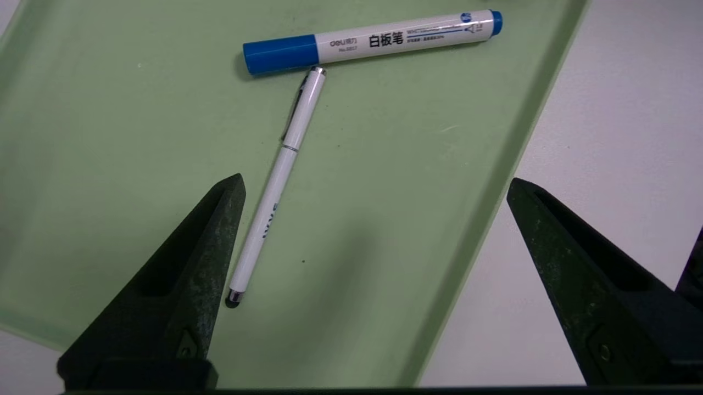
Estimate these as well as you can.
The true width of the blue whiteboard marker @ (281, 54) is 1.5 cm.
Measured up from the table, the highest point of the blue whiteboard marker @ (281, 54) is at 1.6 cm.
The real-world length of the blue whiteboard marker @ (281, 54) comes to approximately 14.2 cm.
